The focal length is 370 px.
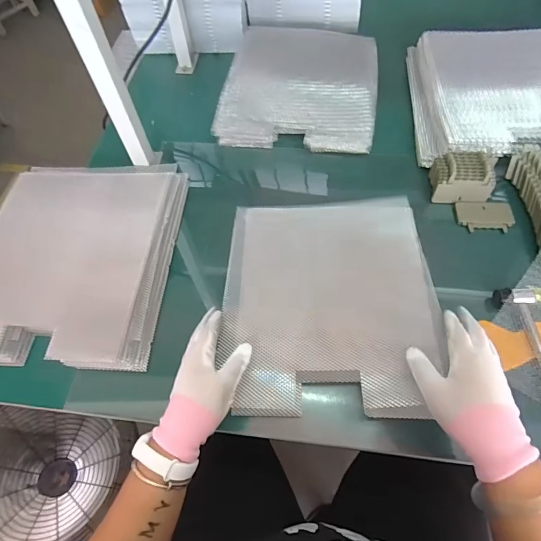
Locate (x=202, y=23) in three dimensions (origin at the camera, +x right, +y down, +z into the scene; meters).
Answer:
(-0.146, -0.529, 0.791)

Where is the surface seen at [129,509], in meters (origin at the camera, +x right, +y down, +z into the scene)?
(-0.136, 0.231, 0.358)

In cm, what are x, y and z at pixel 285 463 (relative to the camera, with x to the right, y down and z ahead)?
(4.6, 58.3, 111.8)

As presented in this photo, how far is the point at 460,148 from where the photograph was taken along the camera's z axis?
0.61m

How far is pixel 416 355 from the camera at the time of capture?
40.4 cm

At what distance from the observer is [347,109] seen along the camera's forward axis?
26.38 inches

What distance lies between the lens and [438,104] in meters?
0.67

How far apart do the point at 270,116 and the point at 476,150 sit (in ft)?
1.17

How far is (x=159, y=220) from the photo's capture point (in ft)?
1.96

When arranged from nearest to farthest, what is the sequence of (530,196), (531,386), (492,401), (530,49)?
(492,401), (531,386), (530,196), (530,49)

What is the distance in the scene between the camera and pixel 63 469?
852mm

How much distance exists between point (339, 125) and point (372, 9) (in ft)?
2.18

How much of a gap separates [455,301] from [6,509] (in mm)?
981

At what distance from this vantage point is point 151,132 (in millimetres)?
728

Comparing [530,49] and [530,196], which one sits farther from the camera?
[530,49]

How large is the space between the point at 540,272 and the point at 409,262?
169mm

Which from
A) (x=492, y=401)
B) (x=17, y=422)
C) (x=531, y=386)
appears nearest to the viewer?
(x=492, y=401)

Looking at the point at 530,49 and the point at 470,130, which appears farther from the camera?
the point at 530,49

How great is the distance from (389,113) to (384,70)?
4.92 inches

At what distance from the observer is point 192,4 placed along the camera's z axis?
2.483ft

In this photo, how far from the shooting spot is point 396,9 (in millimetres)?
1048

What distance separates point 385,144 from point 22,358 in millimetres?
1096

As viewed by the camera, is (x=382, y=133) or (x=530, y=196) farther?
(x=382, y=133)
